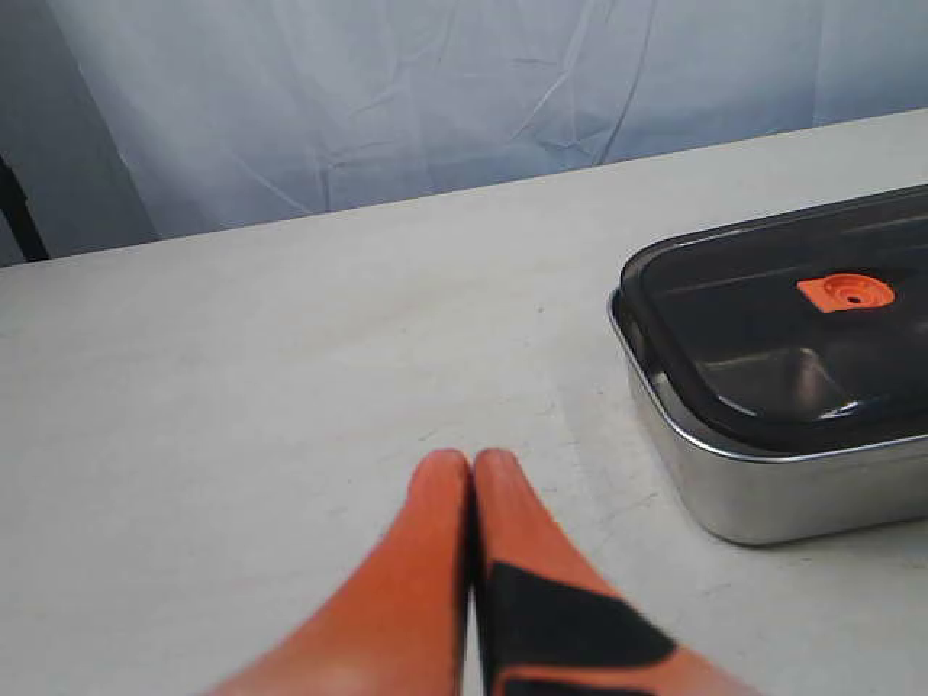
which way to nudge the arm for the orange valve at [838, 290], left or right To line up with the orange valve at [838, 290], the gripper must shift right.
What side-to-side motion aligns the claw with the lid? Taken left-right from the claw, the lid is located 5.4 inches to the right.
Along the direction of approach, how far does the lid lie ahead of the tips? To be level with the lid, the gripper must still advance 7.4 inches.
Advance the TCP 16 inches along its approach direction: would it remain short of the orange valve at [838, 290]? Answer yes or no. No.
